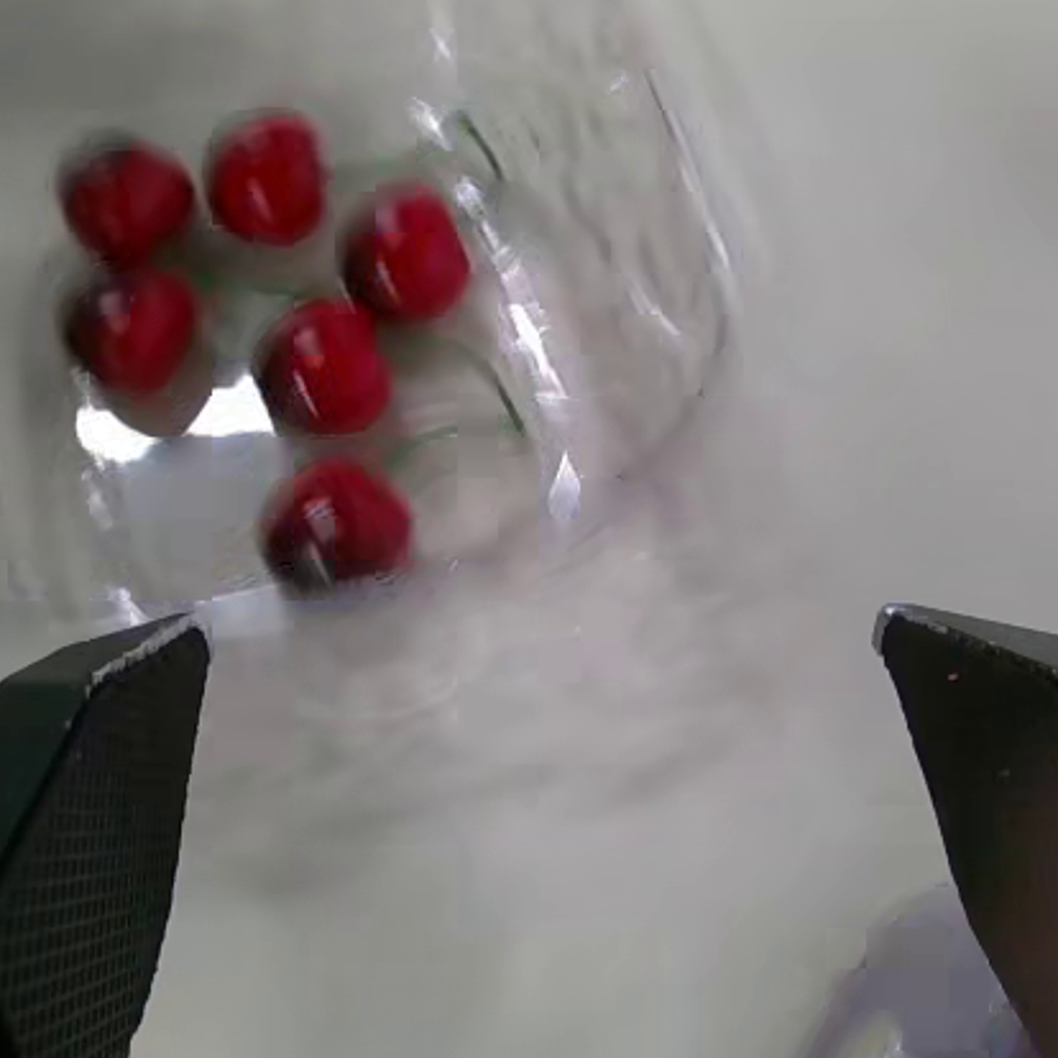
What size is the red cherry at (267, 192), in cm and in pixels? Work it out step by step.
Real size ≈ 3.0 cm
Endpoints: (267, 116), (267, 244)
Apparent size = 244 - 116 = 128 px
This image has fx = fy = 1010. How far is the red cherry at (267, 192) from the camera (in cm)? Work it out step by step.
Depth = focal length * real size / apparent size = 1010 * 3.0 / 128 = 23.7 cm
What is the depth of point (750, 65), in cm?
27.7
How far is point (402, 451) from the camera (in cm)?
24.6
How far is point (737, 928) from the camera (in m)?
0.21
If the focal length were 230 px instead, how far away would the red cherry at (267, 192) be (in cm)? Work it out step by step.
Depth = focal length * real size / apparent size = 230 * 3.0 / 128 = 5.4 cm
